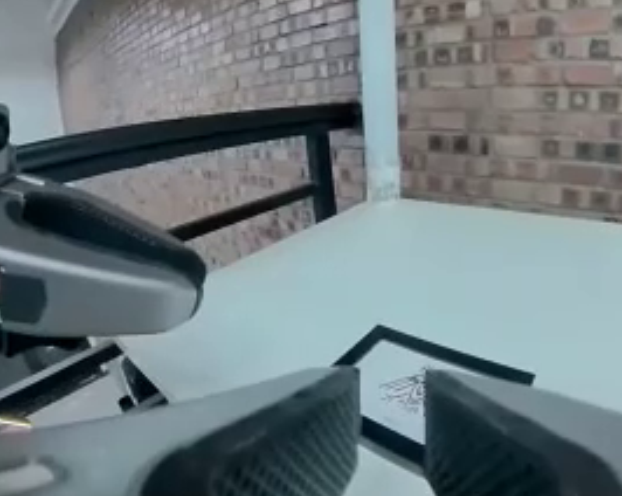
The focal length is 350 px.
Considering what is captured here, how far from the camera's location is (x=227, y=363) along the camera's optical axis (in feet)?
1.111

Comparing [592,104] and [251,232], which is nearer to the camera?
[592,104]

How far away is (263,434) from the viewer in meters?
0.078

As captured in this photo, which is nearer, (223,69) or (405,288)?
(405,288)

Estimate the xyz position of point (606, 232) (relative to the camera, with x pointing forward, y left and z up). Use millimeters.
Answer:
(457, -480, 10)

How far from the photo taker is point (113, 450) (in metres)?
0.066

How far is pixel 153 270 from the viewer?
18.4cm

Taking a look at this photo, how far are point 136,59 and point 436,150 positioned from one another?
2084 mm

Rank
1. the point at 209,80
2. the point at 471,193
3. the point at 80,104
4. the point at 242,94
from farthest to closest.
1. the point at 80,104
2. the point at 209,80
3. the point at 242,94
4. the point at 471,193

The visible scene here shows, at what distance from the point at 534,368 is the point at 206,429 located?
11.31 inches

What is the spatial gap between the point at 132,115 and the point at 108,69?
57.4cm

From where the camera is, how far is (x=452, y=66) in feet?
2.602

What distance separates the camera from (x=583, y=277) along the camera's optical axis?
0.364 meters

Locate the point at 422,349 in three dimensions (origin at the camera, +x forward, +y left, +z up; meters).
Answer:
(0.307, -0.096, -0.094)

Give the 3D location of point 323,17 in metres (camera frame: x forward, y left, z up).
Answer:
(1.013, -0.014, 0.741)

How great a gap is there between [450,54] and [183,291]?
894 mm

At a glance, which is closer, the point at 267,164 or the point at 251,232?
the point at 267,164

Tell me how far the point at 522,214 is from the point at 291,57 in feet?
3.193

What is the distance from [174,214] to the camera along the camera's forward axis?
7.369 ft

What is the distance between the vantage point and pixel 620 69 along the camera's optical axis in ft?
1.700

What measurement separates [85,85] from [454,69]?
351.9 cm

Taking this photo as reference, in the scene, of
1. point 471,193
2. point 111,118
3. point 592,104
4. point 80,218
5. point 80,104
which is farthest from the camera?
point 80,104

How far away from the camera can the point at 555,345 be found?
0.280m
